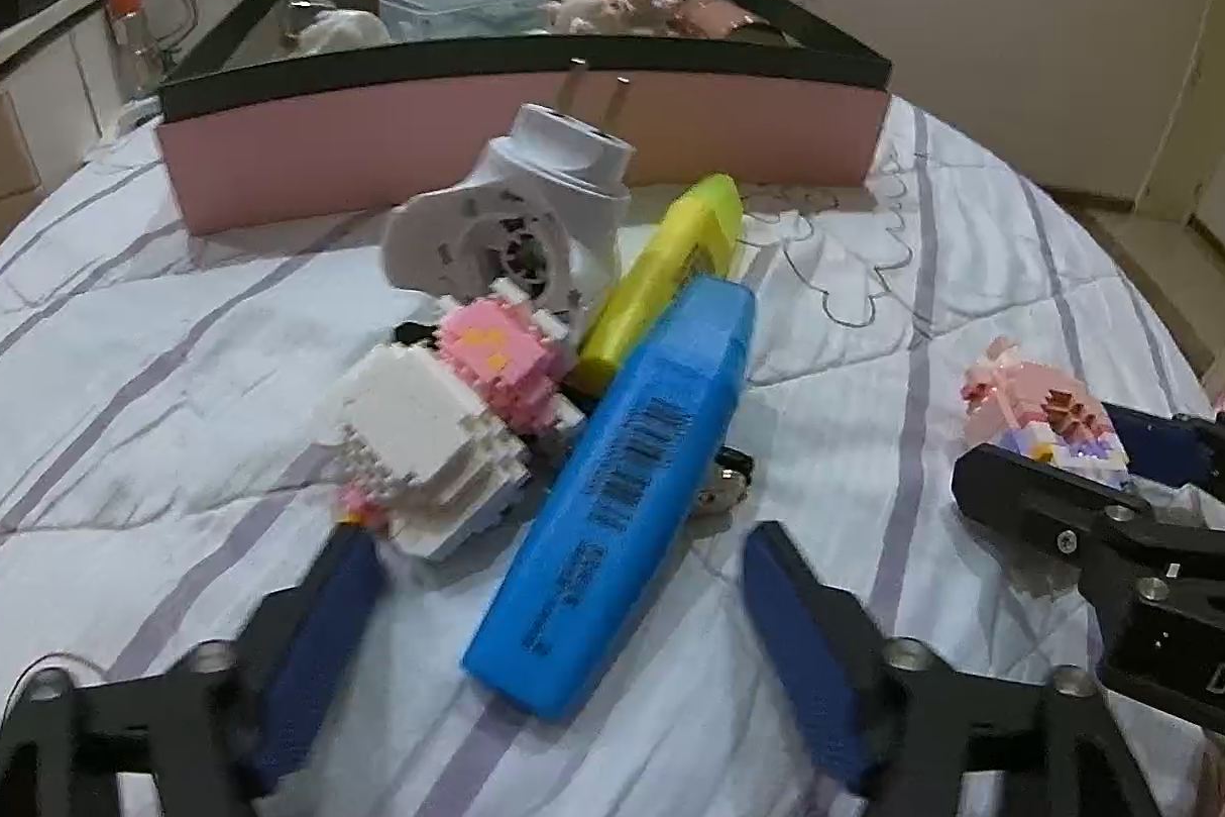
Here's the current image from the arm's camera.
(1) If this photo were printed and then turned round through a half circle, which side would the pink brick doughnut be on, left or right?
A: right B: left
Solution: B
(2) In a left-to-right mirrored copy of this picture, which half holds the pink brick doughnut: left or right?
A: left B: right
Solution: A
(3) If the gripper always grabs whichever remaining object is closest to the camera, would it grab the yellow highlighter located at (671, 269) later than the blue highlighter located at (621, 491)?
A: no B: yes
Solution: B
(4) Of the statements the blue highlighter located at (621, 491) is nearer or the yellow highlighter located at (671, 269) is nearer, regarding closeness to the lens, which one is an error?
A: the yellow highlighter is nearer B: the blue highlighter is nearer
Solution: A
